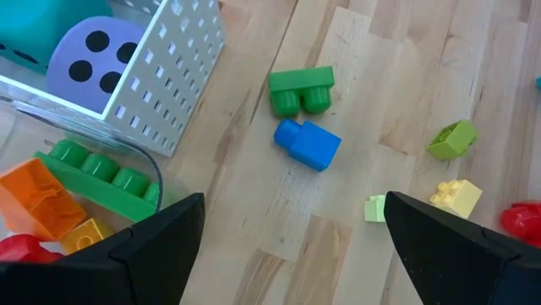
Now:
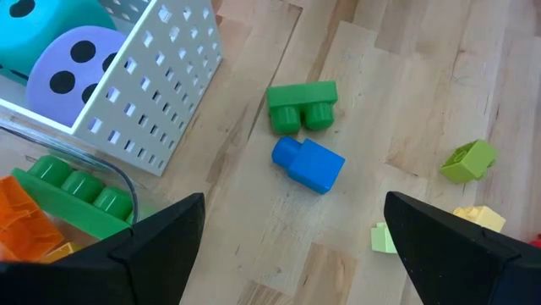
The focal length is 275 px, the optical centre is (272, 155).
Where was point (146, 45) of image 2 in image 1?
[161, 36]
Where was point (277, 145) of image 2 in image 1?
[279, 127]
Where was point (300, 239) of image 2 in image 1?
[301, 212]
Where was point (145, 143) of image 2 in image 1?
[159, 127]
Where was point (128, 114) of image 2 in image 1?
[145, 101]
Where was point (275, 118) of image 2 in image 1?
[276, 101]
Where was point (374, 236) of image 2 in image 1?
[366, 208]
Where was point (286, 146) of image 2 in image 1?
[287, 128]
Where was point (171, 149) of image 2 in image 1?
[180, 132]
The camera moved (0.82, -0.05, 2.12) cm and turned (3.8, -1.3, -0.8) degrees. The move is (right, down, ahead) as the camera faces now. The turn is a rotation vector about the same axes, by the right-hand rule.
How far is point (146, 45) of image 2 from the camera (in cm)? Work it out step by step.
Match in image 1: (161, 36)
Lens distortion: small
Without the rotation = (161, 36) rotated by (-3.8, 1.3, 0.8) degrees = (172, 57)
Disparity in x = 172 - 146 = 26 px
Pixels from centre = 172 - 272 = -100 px
Depth = (focal length * move right - pixels from centre * move ahead) / disparity = (275 * 0.82 - (-100) * 2.12) / 26 = (225.5 - (-212)) / 26 = 437.5 / 26 = 16.8 cm
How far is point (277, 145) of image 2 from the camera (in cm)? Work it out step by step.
Match in image 1: (279, 127)
Lens distortion: small
Without the rotation = (279, 127) rotated by (-3.8, 1.3, 0.8) degrees = (285, 145)
Disparity in x = 285 - 277 = 8 px, too small to triangulate
Estimated depth: about 24.1 cm
